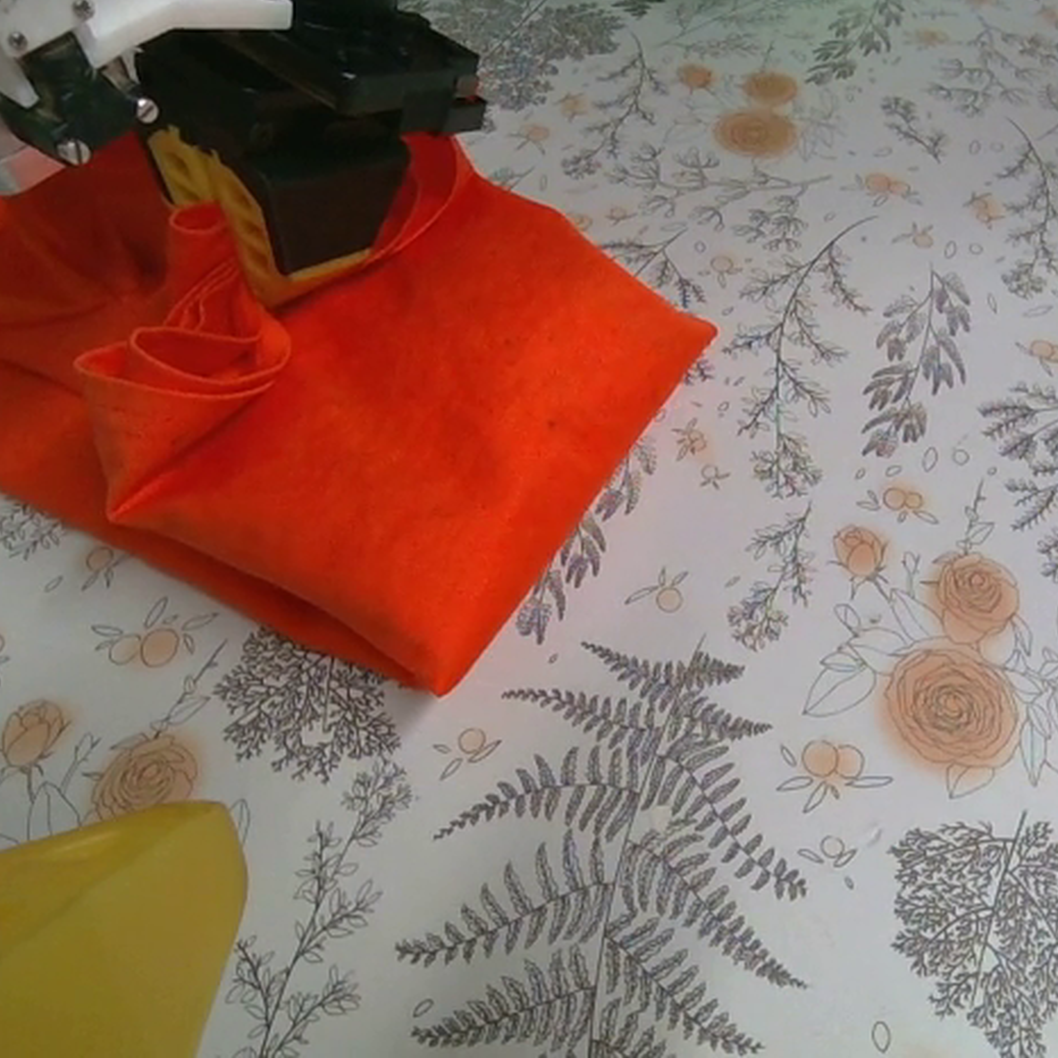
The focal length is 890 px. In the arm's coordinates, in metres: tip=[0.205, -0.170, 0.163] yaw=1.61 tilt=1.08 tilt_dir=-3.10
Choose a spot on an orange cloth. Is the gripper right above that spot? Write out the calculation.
Orange cloth: pixel (366, 466)
Where the gripper would land: (678, 1014)
Offset right in the image: about -0.092 m
Offset up in the image: about 0.140 m
Image right, in the arm's axes = (cos(yaw), sin(yaw)) = (cos(1.61), sin(1.61)) = (-0.039, 0.999)
Image up, in the arm's axes = (-sin(yaw), cos(yaw)) = (-0.999, -0.039)
Move = offset right * image right + offset up * image up = -0.092 * (-0.039, 0.999) + 0.140 * (-0.999, -0.039) = (-0.136, -0.097) m
Goal = tip + move = (0.205, -0.170) + (-0.136, -0.097) = (0.069, -0.267) m
Distance to move = sqrt((-0.136)^2 + (-0.097)^2) = 0.167 m
Lined up (within 0.02 m)? 0.167 >= 0.02, so no
